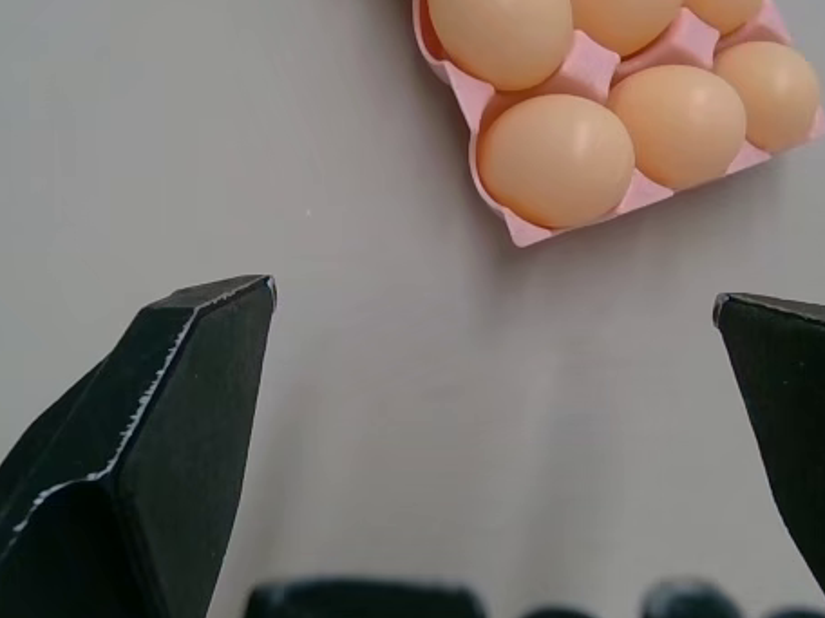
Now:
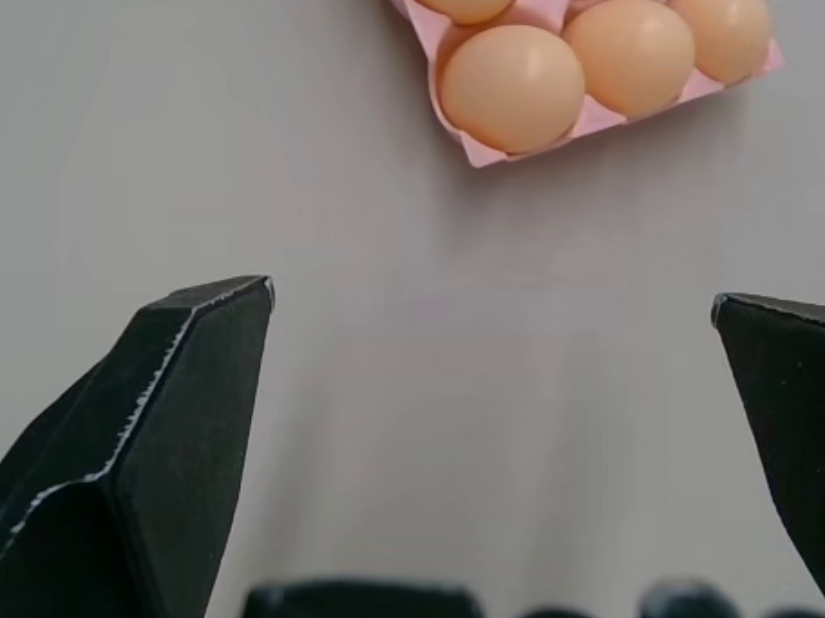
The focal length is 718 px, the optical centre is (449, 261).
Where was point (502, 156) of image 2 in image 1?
[546, 234]
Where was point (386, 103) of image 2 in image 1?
[421, 170]
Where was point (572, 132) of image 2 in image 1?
[619, 207]
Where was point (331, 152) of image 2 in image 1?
[365, 223]
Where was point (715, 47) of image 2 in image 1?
[764, 118]
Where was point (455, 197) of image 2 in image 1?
[492, 271]
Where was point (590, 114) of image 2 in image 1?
[638, 188]
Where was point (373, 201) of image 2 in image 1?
[408, 276]
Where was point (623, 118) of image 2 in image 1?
[670, 191]
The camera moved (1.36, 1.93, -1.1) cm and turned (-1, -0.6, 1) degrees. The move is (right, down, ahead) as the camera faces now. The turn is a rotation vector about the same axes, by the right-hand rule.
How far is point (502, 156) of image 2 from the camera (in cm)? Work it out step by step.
In image 1: (546, 234)
Lens distortion: small
With the camera's turn undone = (546, 234) rotated by (1, 0.6, -1) degrees = (553, 220)
Shift in y = 220 - 156 = 64 px
Pixels from centre = 220 - 261 = -41 px
Depth = (focal length * move down - pixels from centre * move ahead) / shift = (718 * 1.93 - (-41) * (-1.1)) / 64 = (1385.74 - 45.1) / 64 = 1340.64 / 64 = 20.9 cm
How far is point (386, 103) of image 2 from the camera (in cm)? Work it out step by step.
In image 1: (421, 170)
Lens distortion: small
With the camera's turn undone = (421, 170) rotated by (1, 0.6, -1) degrees = (427, 158)
Shift in y = 158 - 103 = 55 px
Pixels from centre = 158 - 261 = -103 px
Depth = (focal length * move down - pixels from centre * move ahead) / shift = (718 * 1.93 - (-103) * (-1.1)) / 55 = (1385.74 - 113.3) / 55 = 1272.44 / 55 = 23.1 cm
